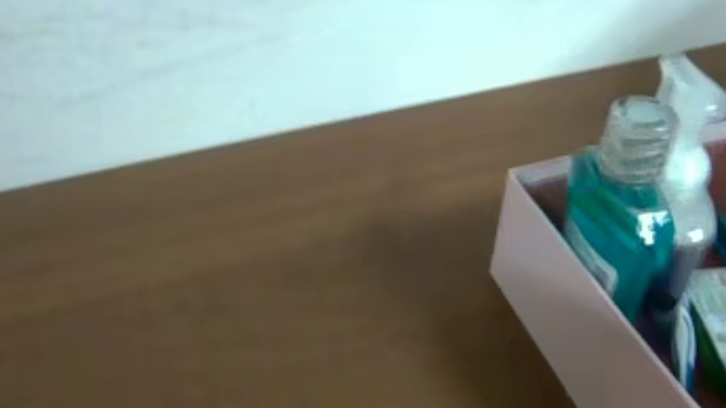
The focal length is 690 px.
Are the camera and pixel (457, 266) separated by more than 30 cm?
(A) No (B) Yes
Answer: (B)
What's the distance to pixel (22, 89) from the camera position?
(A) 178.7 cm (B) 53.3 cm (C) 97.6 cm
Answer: (B)
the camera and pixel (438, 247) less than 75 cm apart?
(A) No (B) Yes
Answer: (B)
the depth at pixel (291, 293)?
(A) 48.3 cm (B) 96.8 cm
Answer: (A)
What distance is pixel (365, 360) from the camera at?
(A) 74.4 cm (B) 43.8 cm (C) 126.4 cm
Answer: (B)
